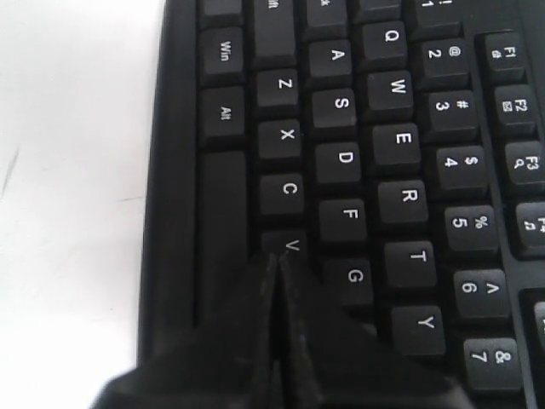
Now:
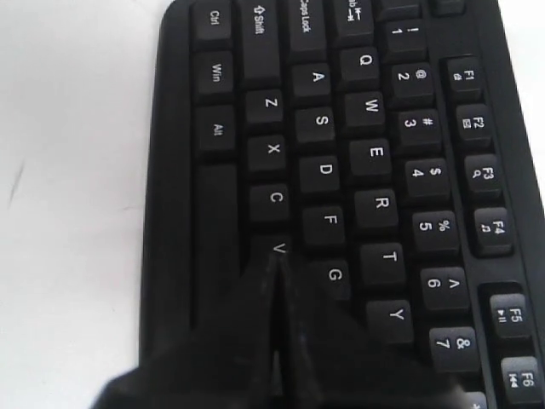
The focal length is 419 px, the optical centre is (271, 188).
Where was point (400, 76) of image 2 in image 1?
[431, 53]
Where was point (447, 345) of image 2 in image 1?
[484, 359]
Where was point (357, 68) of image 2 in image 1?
[381, 45]
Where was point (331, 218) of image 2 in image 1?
[351, 212]
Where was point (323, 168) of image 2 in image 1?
[342, 156]
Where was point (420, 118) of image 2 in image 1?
[453, 100]
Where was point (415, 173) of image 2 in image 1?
[448, 162]
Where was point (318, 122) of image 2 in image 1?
[338, 105]
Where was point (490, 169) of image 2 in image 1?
[535, 159]
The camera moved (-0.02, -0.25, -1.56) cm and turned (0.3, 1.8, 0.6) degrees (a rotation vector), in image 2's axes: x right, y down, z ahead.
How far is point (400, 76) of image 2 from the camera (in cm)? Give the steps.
Match in image 1: (431, 53)
Lens distortion: small
Corrected for the turn = (431, 53) rotated by (-0.3, -1.8, -0.6) degrees = (414, 55)
Disparity in y = 55 - 76 = -21 px
Pixels from centre = 55 - 188 = -133 px
Depth = (focal length * move down - pixels from centre * move ahead) / disparity = (419 * (-0.25) - (-133) * (-1.56)) / (-21) = (-104.75 - 207.48) / (-21) = -312.23 / (-21) = 14.9 cm
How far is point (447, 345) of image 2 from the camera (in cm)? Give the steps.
Match in image 1: (484, 359)
Lens distortion: small
Corrected for the turn = (484, 359) rotated by (-0.3, -1.8, -0.6) degrees = (470, 357)
Disparity in x = 470 - 447 = 23 px
Pixels from centre = 470 - 271 = 199 px
Depth = (focal length * move right - pixels from centre * move ahead) / disparity = (419 * (-0.02) - 199 * (-1.56)) / 23 = (-8.38 - (-310.44)) / 23 = 302.06 / 23 = 13.1 cm
